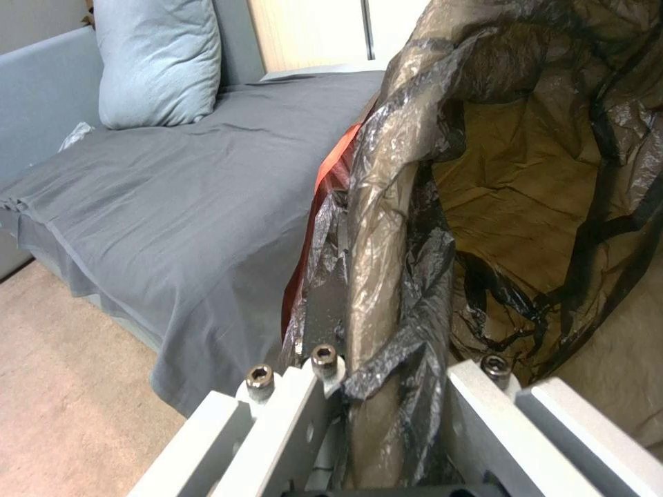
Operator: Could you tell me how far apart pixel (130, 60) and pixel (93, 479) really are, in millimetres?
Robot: 880mm.
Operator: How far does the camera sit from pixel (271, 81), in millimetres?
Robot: 1001mm.
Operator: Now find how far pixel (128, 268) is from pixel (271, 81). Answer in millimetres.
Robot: 660mm.
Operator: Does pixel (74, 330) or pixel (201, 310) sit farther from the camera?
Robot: Pixel (74, 330).
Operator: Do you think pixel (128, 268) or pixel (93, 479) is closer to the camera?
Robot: Pixel (128, 268).
